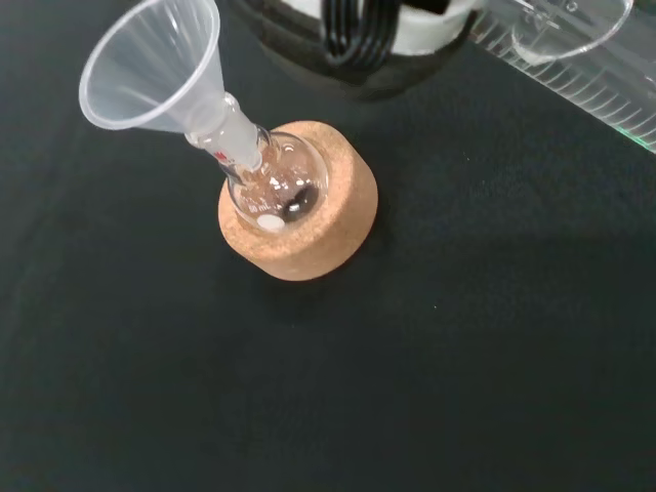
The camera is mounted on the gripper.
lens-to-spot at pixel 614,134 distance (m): 0.276
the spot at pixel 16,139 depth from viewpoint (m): 0.503
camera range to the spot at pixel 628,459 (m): 0.224
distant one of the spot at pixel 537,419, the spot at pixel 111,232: spot at pixel 111,232
